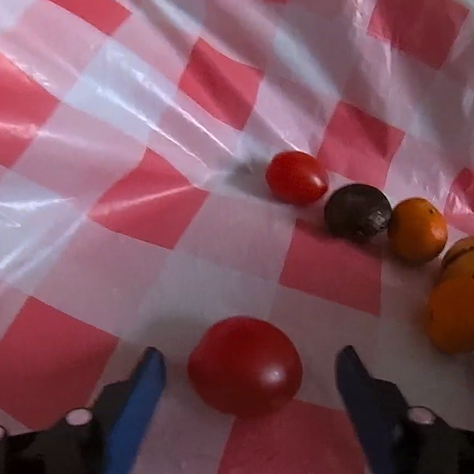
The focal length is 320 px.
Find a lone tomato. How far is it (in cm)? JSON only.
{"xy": [245, 372], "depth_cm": 10.0}
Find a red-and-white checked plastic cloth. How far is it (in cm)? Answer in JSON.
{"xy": [45, 149], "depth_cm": 12.2}
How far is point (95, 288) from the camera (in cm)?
14.1
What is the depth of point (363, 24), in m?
0.15
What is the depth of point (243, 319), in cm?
11.2
